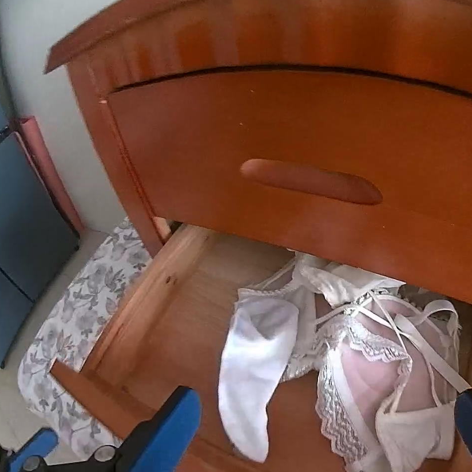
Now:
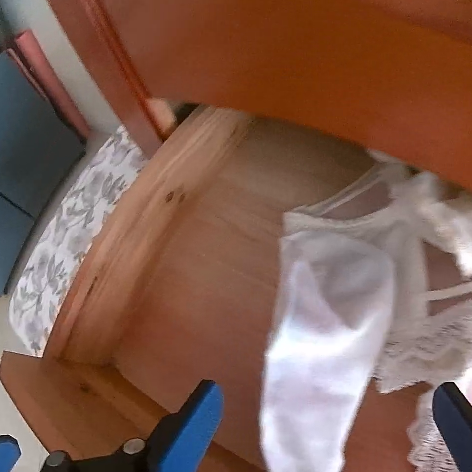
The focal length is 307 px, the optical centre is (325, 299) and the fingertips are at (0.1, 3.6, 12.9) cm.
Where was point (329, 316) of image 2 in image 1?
[256, 334]
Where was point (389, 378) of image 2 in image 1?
[294, 369]
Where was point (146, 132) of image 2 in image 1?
[152, 237]
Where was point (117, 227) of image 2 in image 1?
[136, 296]
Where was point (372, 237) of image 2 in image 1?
[288, 297]
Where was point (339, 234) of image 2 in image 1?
[269, 298]
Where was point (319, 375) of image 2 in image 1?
[252, 367]
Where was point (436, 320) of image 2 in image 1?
[318, 332]
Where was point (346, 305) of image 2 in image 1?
[268, 331]
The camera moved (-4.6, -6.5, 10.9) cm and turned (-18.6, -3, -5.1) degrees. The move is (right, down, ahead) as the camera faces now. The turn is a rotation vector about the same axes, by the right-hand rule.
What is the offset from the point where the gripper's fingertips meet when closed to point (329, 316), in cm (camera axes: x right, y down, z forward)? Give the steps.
In image 1: (256, 334)
Lens distortion: small
Without the rotation = (256, 334) rotated by (18.6, 3, 5.1) degrees = (273, 228)
Parallax in y = 228 − 316 = -88 px
Pixels from centre = 228 − 299 = -71 px
Depth = (focal length × move down − pixels from centre × move ahead) ÷ parallax = (307 × (-6.5) − (-71) × 10.9) ÷ (-88) = (-1995.5 − (-773.9)) ÷ (-88) = -1221.6 ÷ (-88) = 13.9 cm
Right of the camera = (x − centre x) × depth ÷ focal length = (329 − 325) × 13.9 ÷ 307 = 0.2 cm
Down from the camera = (y − centre y) × depth ÷ focal length = (316 − 299) × 13.9 ÷ 307 = 0.8 cm
Offset = (right, down, depth) − fingertips = (0.2, 0.8, 13.9) − (0.1, 3.6, 12.9) = (0.1, -2.8, 1.0) cm
Between the fingers? no
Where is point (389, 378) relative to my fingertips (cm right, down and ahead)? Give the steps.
In image 1: (294, 369)
Lens distortion: small
Without the rotation = (294, 369) rotated by (18.6, 3, 5.1) degrees = (309, 266)
Parallax in y = 266 − 378 = -112 px
Pixels from centre = 266 − 299 = -33 px
Depth = (focal length × move down − pixels from centre × move ahead) ÷ parallax = (307 × (-6.5) − (-33) × 10.9) ÷ (-112) = (-1995.5 − (-359.7)) ÷ (-112) = -1635.8 ÷ (-112) = 14.6 cm
Right of the camera ≈ 3.2 cm
Down from the camera ≈ 3.9 cm
Offset = (right, down, depth) − fingertips = (3.2, 3.9, 14.6) − (0.1, 3.6, 12.9) = (3.1, 0.3, 1.7) cm
Between the fingers? no
